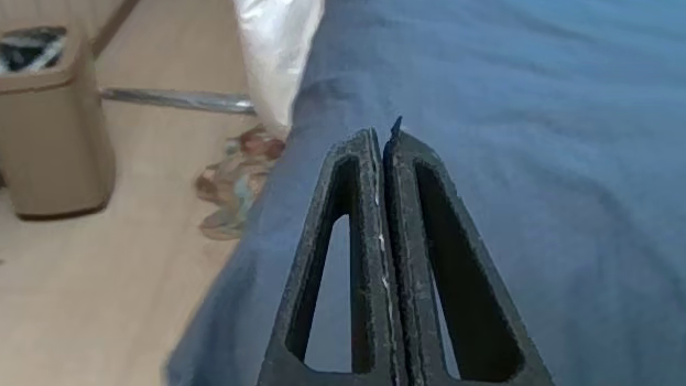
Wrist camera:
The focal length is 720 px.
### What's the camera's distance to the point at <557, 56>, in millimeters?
484 millimeters, roughly.

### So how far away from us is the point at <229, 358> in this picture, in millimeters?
Close to 409 millimeters.

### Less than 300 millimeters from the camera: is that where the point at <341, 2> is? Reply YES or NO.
NO

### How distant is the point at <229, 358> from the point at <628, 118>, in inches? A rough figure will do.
About 11 inches apart.

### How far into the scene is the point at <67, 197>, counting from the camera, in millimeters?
Maybe 1039 millimeters.

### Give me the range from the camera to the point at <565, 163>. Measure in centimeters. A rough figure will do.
The point at <565, 163> sits about 40 centimeters away.

